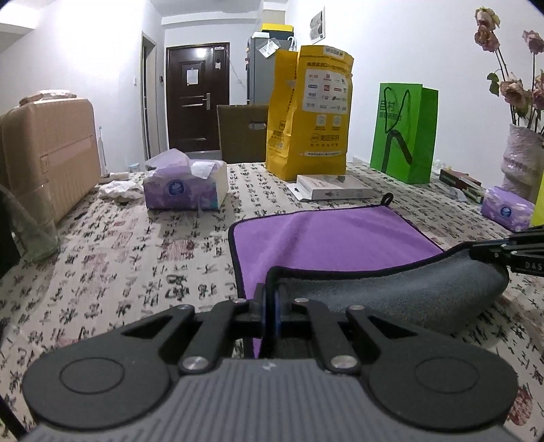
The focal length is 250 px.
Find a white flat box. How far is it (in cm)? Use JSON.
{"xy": [330, 191], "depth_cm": 46.2}
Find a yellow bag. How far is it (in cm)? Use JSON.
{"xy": [310, 112], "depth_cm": 49.1}
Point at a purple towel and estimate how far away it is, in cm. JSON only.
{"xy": [325, 238], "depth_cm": 33.2}
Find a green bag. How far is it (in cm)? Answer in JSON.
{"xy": [405, 131], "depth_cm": 57.6}
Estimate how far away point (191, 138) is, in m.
4.343
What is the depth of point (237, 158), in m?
1.237
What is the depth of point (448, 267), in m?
0.211
